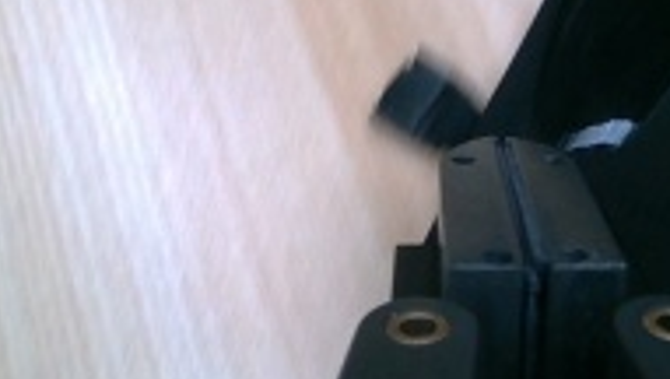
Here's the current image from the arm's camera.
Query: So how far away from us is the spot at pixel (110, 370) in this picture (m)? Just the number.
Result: 0.124
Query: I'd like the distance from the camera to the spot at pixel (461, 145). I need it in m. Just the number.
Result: 0.110
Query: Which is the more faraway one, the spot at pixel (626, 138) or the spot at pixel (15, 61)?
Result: spot at pixel (15, 61)
